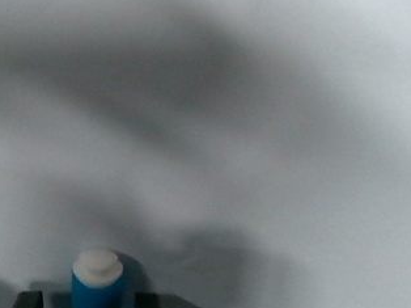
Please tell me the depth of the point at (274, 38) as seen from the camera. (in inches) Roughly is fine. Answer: approx. 6 in
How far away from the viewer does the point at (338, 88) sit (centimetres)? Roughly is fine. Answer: approx. 15 cm
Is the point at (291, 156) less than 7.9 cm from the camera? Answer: no
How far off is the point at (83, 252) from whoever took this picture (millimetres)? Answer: approx. 158 mm
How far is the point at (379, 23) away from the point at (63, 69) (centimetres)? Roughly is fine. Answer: approx. 9 cm
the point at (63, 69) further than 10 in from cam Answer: no
